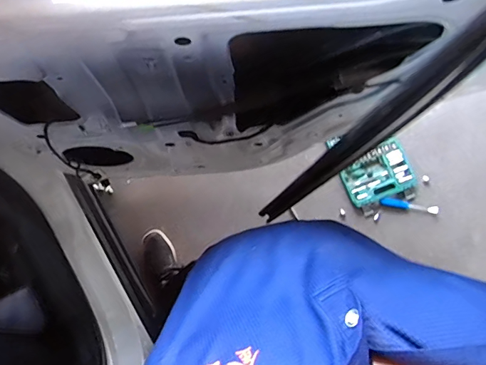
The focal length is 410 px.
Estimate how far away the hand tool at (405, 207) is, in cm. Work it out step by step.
Edges: (379, 201), (439, 211)
Real size across the line of sight ≈ 21.5 cm
Size in pixels = √((439 - 379)² + (211 - 201)²) = 61 px
Depth = focal length · real size / size in pixels = 410 · 21.5 / 61 = 144.5 cm
